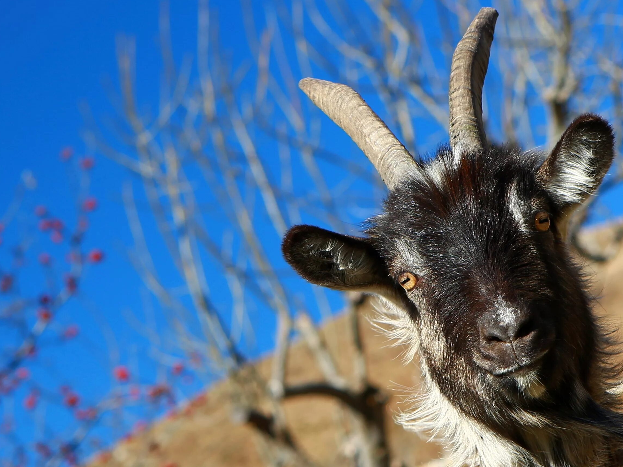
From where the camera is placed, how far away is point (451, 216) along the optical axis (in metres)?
2.62

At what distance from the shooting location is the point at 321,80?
3.46m

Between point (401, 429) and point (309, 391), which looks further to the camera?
point (401, 429)

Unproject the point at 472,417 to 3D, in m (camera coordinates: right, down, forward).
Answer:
(0.60, 0.69, 2.59)

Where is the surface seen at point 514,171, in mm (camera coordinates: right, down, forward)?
(787, -241, 2699)

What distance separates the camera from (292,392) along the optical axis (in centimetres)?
702

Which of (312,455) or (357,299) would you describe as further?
(312,455)

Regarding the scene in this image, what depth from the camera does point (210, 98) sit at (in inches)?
322

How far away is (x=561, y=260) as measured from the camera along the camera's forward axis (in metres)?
2.66

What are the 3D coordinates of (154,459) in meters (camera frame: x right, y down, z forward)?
(-4.01, 5.76, 17.60)

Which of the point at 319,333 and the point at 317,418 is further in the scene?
the point at 317,418

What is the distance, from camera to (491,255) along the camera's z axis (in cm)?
245

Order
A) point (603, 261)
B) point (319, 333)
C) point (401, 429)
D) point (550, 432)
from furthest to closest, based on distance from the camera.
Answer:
1. point (401, 429)
2. point (319, 333)
3. point (603, 261)
4. point (550, 432)

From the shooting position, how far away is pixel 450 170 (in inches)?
108

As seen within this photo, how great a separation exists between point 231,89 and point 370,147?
220 inches

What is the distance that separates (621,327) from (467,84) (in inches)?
49.1

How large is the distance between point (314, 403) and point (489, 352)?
74.1ft

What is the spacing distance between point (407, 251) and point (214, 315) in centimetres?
527

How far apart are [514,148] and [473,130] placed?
19 cm

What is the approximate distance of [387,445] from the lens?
24.4 ft

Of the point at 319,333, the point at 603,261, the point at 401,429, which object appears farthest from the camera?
the point at 401,429

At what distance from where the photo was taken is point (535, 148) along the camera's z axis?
3.11 m

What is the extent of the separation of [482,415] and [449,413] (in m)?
0.24
